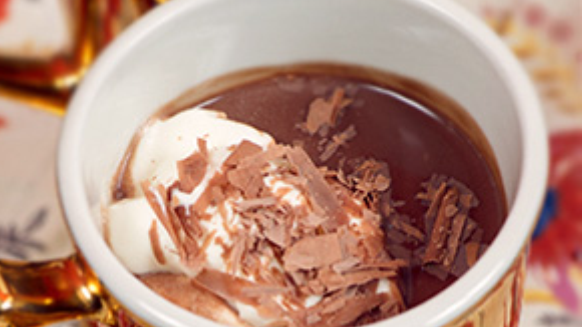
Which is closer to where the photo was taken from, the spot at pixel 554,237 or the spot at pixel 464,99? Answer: the spot at pixel 464,99
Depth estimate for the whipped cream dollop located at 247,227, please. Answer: about 16.3 inches
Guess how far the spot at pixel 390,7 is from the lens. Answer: about 17.2 inches
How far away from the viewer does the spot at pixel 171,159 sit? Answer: about 16.8 inches
